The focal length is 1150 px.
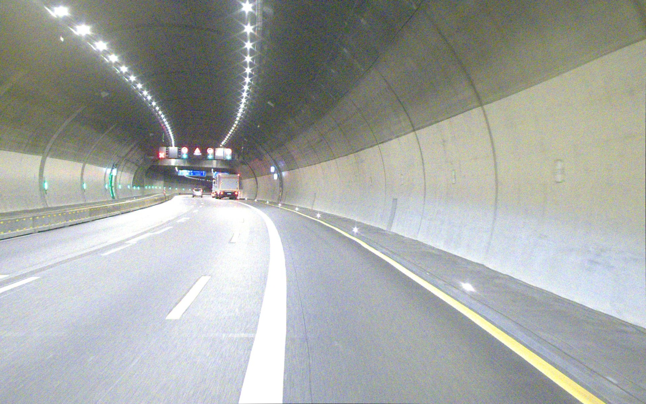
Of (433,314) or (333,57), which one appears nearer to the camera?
(433,314)

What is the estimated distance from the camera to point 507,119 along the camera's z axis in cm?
2050

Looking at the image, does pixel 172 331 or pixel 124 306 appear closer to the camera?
pixel 172 331

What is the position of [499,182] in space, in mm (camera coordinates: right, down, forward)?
(3473, -300, 22399)

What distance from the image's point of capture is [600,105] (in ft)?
47.4

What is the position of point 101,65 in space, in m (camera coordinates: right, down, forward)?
(-10.66, -6.37, 55.88)

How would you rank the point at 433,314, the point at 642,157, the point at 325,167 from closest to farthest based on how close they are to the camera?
the point at 642,157
the point at 433,314
the point at 325,167

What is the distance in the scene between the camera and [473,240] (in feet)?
80.1

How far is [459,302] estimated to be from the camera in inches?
612

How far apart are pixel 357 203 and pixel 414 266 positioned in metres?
35.0

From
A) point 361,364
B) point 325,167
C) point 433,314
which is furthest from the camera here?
point 325,167

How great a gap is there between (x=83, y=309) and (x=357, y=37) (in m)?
18.8

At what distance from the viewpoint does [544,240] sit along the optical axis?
17941mm

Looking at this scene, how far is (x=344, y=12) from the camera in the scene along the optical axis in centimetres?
2968

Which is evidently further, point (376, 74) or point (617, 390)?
point (376, 74)

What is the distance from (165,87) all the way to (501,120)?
57138 mm

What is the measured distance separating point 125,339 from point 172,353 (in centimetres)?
88

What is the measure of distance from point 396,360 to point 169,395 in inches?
102

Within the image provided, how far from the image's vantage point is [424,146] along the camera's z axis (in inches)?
1285

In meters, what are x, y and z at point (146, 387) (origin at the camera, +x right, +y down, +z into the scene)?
(-1.31, 1.42, 8.69)

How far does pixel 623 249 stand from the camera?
1370 centimetres

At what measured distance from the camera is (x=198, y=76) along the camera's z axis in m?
70.6

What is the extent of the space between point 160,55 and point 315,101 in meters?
8.56
